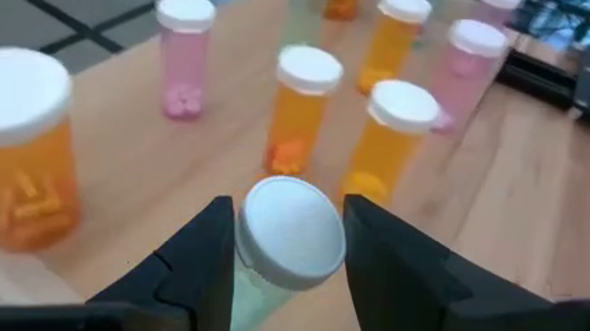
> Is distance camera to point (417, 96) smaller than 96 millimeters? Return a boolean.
false
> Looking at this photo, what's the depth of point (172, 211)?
195 millimeters
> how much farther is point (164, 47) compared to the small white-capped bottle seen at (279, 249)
120 millimeters
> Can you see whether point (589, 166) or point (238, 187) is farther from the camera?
point (589, 166)
